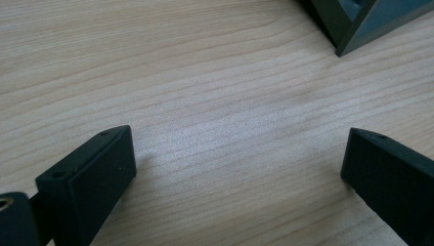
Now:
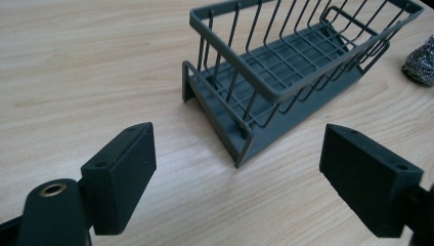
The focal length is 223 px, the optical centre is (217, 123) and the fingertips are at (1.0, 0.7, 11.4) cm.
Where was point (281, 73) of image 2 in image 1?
out of view
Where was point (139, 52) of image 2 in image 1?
out of view
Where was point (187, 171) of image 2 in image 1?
[261, 54]
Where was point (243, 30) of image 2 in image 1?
out of view
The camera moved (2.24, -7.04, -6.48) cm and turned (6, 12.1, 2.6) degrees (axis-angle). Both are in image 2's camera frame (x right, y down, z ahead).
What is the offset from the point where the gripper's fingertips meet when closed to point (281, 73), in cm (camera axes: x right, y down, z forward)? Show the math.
Match in image 1: out of view, so can't triangulate
Depth by eye ≈ 24.4 cm
Right of the camera = (x - centre x) · depth / focal length = (281 - 217) · 24.4 / 223 = 7.0 cm
Down from the camera = (y - centre y) · depth / focal length = (73 - 123) · 24.4 / 223 = -5.5 cm
From the fingertips = (right, down, depth) - fingertips = (7.0, -5.5, 24.4) - (1.0, 0.7, 11.4) = (6.0, -6.2, 13.0) cm
Between the fingers? no
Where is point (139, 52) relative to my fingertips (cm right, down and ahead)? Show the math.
Match in image 1: out of view, so can't triangulate
Depth by eye ≈ 27.2 cm
Right of the camera = (x - centre x) · depth / focal length = (139 - 217) · 27.2 / 223 = -9.5 cm
Down from the camera = (y - centre y) · depth / focal length = (52 - 123) · 27.2 / 223 = -8.7 cm
From the fingertips = (right, down, depth) - fingertips = (-9.5, -8.7, 27.2) - (1.0, 0.7, 11.4) = (-10.5, -9.4, 15.8) cm
Between the fingers? no
